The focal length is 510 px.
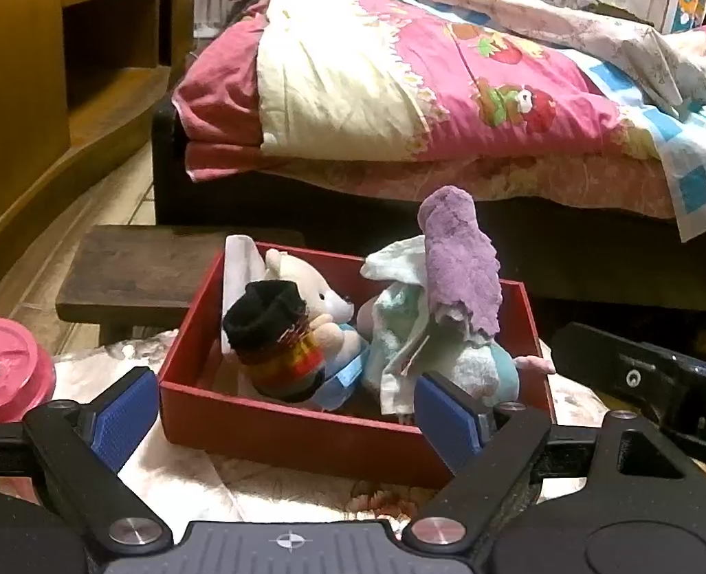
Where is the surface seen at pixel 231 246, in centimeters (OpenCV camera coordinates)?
(-9.3, -3.1, 38.6)

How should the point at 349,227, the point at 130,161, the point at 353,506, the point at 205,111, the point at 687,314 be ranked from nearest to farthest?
the point at 353,506 → the point at 205,111 → the point at 349,227 → the point at 687,314 → the point at 130,161

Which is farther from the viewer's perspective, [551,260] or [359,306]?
[551,260]

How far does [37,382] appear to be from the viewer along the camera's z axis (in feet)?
0.74

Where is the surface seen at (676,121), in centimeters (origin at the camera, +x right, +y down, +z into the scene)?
(47.3, -22.6, 60.4)

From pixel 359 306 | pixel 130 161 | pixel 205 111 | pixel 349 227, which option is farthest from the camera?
pixel 130 161

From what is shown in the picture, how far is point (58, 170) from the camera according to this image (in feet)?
2.93

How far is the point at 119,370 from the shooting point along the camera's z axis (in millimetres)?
402

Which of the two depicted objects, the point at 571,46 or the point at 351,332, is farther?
the point at 571,46

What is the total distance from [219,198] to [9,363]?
39.6 cm

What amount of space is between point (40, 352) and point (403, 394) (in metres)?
0.24

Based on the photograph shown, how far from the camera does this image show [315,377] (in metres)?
0.34

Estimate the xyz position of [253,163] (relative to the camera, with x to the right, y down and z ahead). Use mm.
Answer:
(-113, -142, 569)

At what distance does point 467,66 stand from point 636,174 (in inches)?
10.90

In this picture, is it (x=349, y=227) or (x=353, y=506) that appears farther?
(x=349, y=227)

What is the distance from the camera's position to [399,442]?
33.0cm

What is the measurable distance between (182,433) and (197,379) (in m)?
0.06

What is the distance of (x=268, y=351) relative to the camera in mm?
324

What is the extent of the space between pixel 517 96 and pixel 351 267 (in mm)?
298

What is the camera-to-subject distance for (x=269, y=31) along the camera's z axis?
598 mm

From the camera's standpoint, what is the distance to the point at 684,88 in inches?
26.00

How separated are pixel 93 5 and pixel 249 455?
1491 mm

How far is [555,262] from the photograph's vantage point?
2.273 ft
